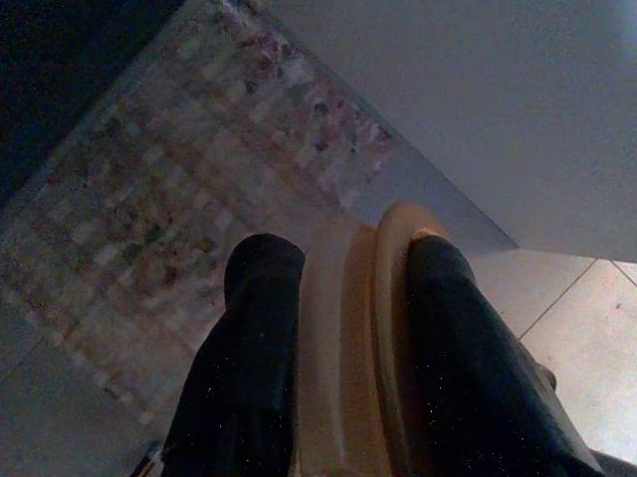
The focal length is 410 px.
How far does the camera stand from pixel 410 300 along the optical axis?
0.071m

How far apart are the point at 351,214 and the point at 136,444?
549mm

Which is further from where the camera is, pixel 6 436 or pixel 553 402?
pixel 6 436

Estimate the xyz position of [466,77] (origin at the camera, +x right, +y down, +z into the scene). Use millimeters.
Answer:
(132, -151, 369)

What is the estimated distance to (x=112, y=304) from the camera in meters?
0.682

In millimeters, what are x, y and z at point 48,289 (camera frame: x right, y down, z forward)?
(-471, 85, 679)

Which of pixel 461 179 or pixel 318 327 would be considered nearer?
pixel 318 327

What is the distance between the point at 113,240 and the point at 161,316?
152 millimetres

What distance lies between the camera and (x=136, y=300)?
0.682m

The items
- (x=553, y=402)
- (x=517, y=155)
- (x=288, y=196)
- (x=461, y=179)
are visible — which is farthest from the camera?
(x=288, y=196)

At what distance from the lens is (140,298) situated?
68.2cm

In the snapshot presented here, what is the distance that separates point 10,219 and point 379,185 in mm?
628

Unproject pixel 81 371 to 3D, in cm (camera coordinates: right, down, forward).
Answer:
(-42.0, 22.8, 68.8)

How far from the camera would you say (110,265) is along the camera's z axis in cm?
67.9

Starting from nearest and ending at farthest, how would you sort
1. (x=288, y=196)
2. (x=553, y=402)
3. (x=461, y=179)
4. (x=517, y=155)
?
(x=553, y=402)
(x=517, y=155)
(x=461, y=179)
(x=288, y=196)

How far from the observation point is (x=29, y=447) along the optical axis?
2.280 ft

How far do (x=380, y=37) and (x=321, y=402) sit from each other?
1.472ft

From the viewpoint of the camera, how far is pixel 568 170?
0.369 m

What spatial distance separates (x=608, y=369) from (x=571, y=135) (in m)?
0.556

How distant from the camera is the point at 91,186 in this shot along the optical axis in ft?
2.207

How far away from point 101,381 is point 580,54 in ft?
2.592

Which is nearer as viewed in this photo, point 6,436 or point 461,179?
point 461,179

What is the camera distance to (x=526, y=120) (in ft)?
1.164
